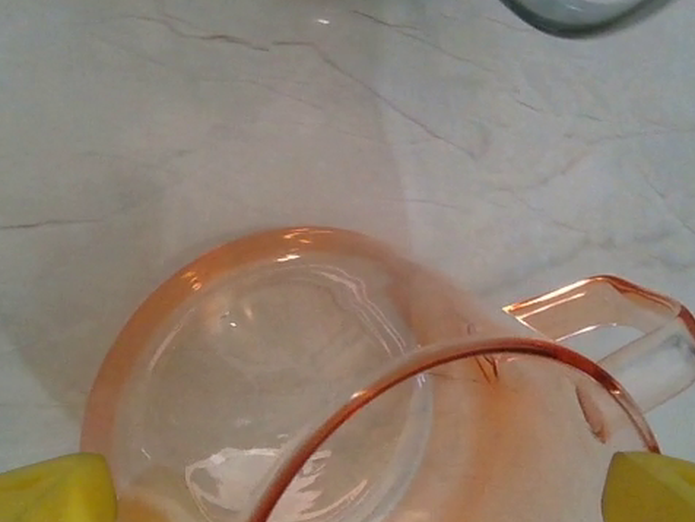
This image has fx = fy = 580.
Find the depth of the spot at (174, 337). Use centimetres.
Approximately 14.2cm
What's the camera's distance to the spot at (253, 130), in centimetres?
Approximately 14.7cm
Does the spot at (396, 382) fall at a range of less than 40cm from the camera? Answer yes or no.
Yes
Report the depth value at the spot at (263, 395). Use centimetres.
Approximately 14.9cm
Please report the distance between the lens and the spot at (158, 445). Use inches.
Approximately 5.5in
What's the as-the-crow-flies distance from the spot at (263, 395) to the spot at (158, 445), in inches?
Approximately 1.1in
